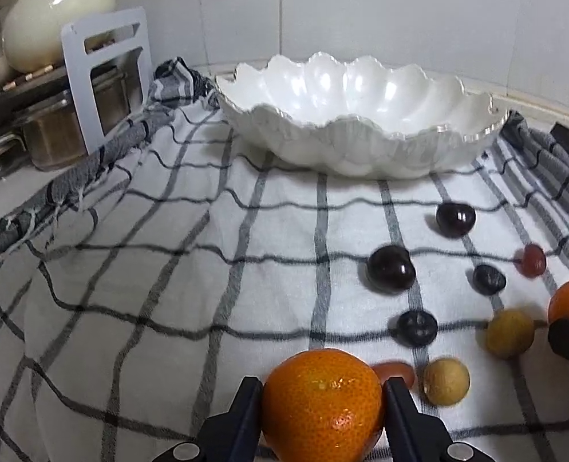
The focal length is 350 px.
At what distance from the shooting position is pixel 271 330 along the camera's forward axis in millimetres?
174

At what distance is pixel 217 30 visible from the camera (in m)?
0.440

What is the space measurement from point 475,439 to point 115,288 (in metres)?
0.219

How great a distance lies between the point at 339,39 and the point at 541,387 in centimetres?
46.7

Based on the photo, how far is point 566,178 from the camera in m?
0.251

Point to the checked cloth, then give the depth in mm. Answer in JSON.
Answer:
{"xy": [126, 307], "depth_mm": 191}

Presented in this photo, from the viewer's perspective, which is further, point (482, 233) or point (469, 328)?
point (482, 233)

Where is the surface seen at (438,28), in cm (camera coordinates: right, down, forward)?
(20.1, -29.7, 40.4)

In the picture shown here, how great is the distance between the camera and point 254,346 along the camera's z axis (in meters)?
0.166

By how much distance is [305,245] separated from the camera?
0.743ft

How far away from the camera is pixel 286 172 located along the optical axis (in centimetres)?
30.6

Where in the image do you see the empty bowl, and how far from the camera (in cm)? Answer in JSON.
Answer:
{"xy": [355, 158], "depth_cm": 24.6}

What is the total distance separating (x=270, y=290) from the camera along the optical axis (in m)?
0.196

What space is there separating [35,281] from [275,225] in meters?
0.172

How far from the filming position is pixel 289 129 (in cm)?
24.3

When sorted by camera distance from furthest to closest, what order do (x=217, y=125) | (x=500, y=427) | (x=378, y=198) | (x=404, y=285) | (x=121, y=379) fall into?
(x=217, y=125) > (x=378, y=198) > (x=404, y=285) > (x=121, y=379) > (x=500, y=427)

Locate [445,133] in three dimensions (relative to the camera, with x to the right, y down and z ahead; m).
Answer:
(0.105, -0.070, 0.214)

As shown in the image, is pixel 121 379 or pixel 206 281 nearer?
pixel 121 379

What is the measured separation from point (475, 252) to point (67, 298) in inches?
10.98
